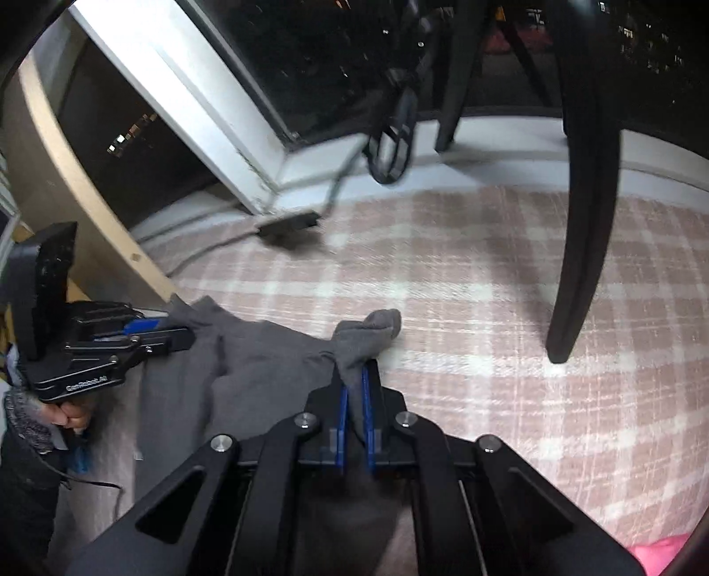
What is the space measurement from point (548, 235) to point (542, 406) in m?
0.093

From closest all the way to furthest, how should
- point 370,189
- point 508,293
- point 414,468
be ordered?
point 414,468, point 508,293, point 370,189

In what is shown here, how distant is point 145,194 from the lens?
1.028 feet

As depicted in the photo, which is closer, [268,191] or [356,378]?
[356,378]

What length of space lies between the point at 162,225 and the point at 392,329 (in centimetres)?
38.3

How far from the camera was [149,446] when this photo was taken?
14.5 centimetres

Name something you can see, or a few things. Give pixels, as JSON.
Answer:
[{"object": "black tripod leg", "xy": [581, 266]}, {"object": "pink garment", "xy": [660, 554]}]

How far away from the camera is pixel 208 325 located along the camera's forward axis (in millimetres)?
182

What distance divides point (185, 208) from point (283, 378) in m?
0.312

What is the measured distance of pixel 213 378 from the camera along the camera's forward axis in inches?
5.79

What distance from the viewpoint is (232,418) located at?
0.130 meters

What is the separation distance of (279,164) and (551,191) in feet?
0.755

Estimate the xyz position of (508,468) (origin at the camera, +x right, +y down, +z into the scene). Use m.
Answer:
(0.040, 0.045, 0.054)

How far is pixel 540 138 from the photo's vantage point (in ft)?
0.479

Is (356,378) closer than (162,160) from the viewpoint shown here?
Yes

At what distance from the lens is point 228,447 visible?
0.063 meters

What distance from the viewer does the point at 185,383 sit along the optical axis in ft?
0.500

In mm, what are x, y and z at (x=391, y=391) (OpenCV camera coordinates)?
(13, 35, 97)
